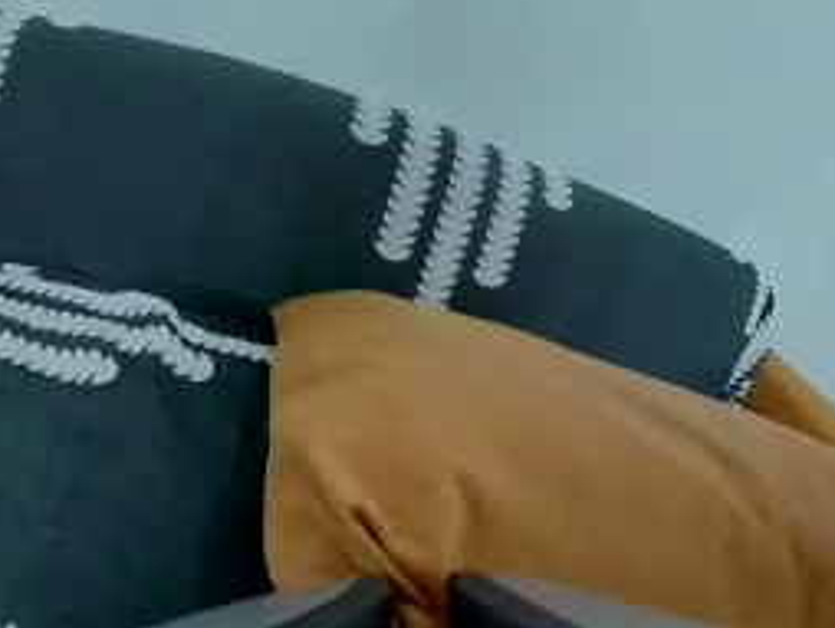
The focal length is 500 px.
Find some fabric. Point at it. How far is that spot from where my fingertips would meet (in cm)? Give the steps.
Where the fingertips would meet: pixel (451, 562), depth ~ 11.0 cm
Fabric: pixel (228, 185), depth ~ 54.6 cm
Ahead = object depth - fingertip depth = 54.6 - 11.0 = 43.6 cm
Right of the fingertips ~ -22.7 cm
Down from the fingertips ~ -22.6 cm
Distance = sqrt(ahead**2 + right**2 + down**2) = sqrt(43.6**2 + (-22.7)**2 + (-22.6)**2) = 54.1 cm
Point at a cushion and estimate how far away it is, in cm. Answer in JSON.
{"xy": [37, 461], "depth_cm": 32.1}
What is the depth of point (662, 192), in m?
0.72
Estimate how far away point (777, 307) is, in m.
0.88
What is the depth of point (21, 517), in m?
0.28
